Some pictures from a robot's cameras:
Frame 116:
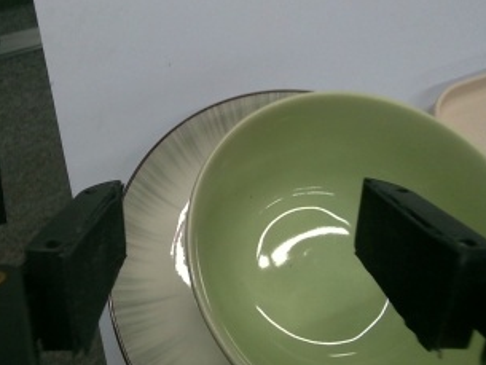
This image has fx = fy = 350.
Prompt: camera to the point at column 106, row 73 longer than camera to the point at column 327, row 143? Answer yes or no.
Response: yes

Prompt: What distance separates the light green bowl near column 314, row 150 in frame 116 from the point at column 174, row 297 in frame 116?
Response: 96 mm

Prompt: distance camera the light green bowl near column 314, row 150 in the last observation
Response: 163 mm

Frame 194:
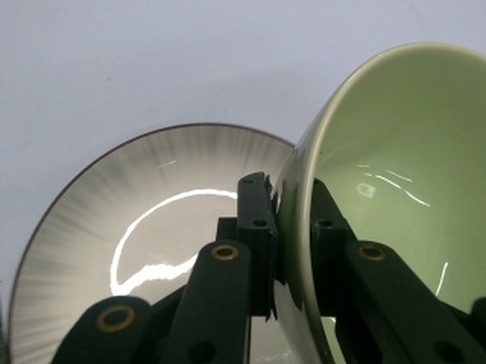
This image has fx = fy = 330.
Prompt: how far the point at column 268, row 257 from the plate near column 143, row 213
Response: 125 mm

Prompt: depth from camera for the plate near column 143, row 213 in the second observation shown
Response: 186 mm

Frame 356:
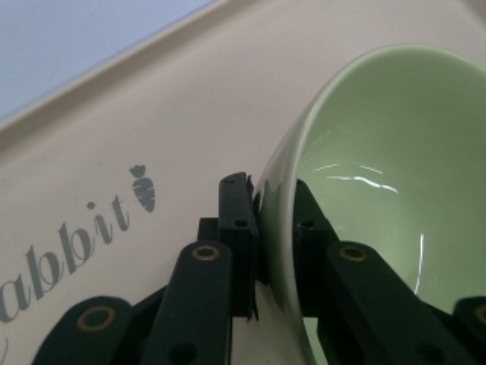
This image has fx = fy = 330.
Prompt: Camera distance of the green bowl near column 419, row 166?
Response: 128 mm

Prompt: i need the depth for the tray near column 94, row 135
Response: 133 mm

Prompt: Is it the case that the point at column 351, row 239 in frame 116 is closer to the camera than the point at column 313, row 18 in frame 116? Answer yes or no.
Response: yes

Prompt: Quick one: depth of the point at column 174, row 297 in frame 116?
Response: 165 mm

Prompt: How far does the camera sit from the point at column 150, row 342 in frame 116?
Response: 151 mm

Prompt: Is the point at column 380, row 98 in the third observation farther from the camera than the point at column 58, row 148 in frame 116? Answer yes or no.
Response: no

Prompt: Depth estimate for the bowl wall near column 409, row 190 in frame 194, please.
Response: 132 mm

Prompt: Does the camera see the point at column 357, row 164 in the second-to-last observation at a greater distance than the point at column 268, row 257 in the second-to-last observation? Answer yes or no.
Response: yes

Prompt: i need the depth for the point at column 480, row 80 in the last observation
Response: 94 mm

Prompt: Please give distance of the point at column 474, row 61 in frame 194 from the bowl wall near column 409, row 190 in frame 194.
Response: 58 mm

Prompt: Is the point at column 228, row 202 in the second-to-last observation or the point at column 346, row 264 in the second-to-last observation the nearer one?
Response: the point at column 346, row 264 in the second-to-last observation

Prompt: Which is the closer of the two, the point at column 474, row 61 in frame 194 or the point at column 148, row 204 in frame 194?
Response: the point at column 474, row 61 in frame 194

